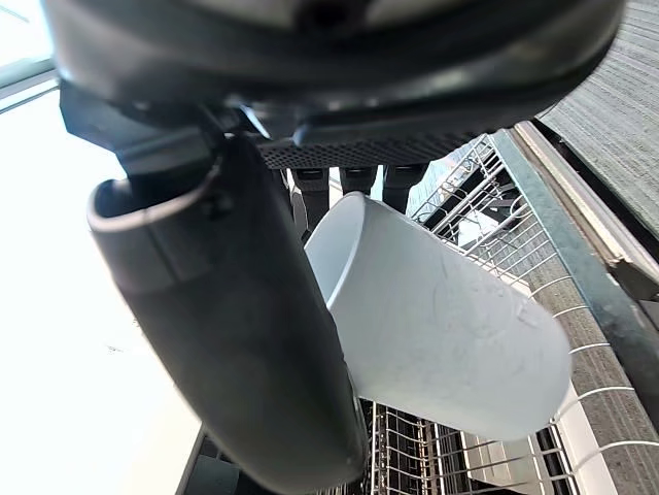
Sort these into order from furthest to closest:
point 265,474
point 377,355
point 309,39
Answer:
point 377,355, point 265,474, point 309,39

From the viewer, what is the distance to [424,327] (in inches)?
3.70

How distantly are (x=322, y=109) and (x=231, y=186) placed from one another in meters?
0.02

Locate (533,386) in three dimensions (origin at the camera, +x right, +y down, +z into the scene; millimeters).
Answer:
(76, 51, 118)

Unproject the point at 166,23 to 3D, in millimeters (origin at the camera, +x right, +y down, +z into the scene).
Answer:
(-21, -29, 38)

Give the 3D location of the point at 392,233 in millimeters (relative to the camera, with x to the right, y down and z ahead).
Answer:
(18, -6, 96)

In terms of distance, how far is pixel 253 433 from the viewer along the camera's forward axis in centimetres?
6.1

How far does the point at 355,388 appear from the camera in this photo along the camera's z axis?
9.2cm

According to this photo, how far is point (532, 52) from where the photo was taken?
43 millimetres

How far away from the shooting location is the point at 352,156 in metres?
0.09

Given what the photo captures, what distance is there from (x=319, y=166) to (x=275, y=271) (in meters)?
0.04

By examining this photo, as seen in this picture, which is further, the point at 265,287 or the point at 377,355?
the point at 377,355

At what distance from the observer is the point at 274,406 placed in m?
0.06

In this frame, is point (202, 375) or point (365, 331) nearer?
point (202, 375)

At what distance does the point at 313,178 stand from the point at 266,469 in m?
0.10

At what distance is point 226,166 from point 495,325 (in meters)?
0.10

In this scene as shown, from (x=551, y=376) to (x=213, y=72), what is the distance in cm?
14.8

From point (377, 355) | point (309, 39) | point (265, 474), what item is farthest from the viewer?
point (377, 355)

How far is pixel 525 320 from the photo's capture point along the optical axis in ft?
0.37

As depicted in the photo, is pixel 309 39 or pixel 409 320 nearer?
pixel 309 39

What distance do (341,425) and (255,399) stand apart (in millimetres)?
23

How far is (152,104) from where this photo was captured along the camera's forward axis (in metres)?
0.04

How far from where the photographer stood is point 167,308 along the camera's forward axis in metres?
0.05
